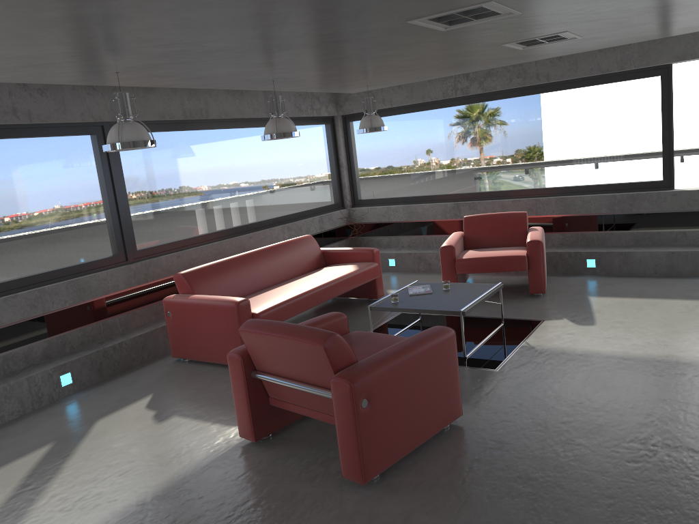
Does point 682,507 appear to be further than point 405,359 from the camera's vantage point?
No

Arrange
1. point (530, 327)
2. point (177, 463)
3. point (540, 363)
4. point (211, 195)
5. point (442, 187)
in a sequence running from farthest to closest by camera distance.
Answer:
point (442, 187) → point (211, 195) → point (530, 327) → point (540, 363) → point (177, 463)

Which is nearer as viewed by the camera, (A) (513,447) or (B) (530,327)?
(A) (513,447)

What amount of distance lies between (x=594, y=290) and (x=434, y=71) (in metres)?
3.08

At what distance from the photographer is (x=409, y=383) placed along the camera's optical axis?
11.9 feet

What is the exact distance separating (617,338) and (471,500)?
2.79 m

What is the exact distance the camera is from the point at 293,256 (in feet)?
24.1

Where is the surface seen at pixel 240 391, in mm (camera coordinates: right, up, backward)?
(-723, -863, -4017)

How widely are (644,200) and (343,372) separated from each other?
5712 mm

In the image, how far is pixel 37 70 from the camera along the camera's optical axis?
4041 millimetres

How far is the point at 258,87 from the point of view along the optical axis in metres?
6.36

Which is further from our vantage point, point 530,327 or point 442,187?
point 442,187

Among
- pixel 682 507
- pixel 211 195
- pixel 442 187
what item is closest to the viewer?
pixel 682 507

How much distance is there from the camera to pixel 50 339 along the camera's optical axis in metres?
5.68

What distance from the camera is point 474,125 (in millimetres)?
8668

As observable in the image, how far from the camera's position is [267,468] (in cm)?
378

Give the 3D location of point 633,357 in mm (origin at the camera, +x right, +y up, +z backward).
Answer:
(2278, -769, -4851)

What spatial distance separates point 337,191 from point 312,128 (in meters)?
1.09

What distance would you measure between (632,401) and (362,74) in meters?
4.03

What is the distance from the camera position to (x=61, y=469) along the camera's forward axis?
4.07 meters

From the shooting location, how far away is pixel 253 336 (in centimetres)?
381

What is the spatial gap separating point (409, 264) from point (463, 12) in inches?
214

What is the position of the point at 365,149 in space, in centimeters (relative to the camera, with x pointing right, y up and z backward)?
(26, 180, -971)
